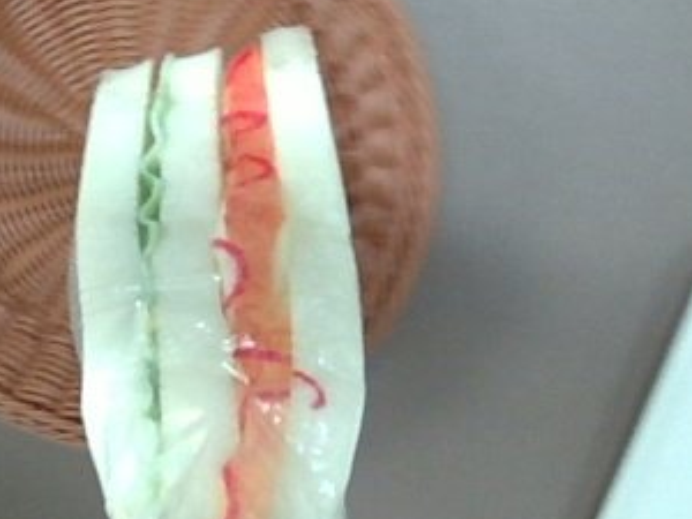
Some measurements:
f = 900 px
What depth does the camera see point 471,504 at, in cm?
about 50.5 cm
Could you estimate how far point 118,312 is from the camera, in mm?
about 156 mm
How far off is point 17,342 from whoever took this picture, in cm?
about 46.5 cm
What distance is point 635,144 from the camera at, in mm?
about 458 mm
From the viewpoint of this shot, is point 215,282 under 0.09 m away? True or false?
false
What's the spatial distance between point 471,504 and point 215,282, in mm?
about 383 mm
